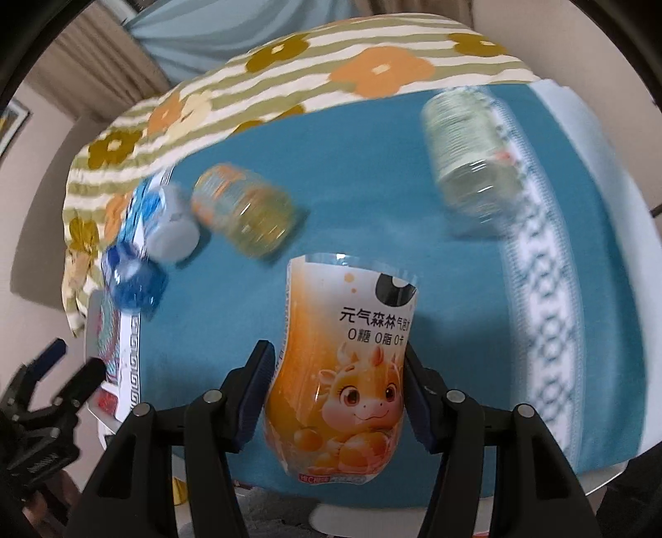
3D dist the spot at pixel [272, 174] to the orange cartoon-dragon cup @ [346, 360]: 22.2 centimeters.
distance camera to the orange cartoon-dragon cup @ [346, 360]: 7.9 centimeters.
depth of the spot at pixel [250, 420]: 7.3 centimeters.
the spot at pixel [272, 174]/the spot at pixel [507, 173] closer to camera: The spot at pixel [507, 173].
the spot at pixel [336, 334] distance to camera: 8.0 centimeters.
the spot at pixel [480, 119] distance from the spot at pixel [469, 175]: 5.1 centimeters.
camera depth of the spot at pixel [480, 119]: 12.6 centimeters.
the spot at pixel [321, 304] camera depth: 8.2 centimeters.
